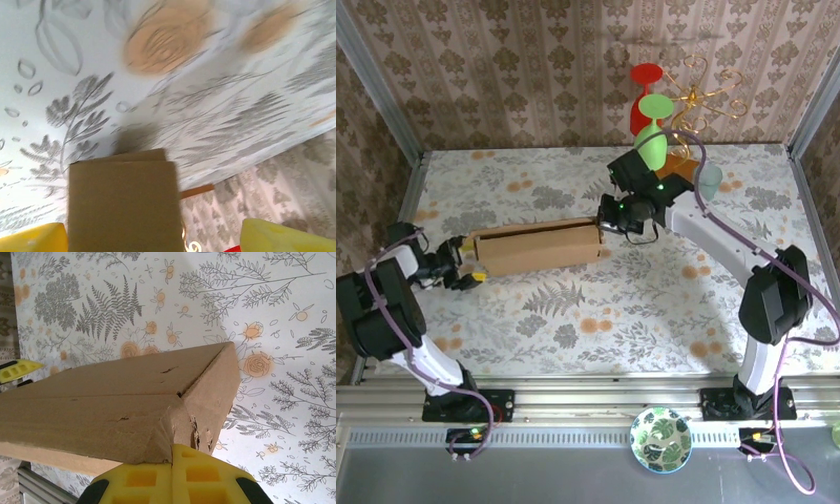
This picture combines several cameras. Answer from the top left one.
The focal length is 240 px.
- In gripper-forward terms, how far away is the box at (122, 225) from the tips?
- 1.0 cm.
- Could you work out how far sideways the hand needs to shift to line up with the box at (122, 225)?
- 1.3 cm left.
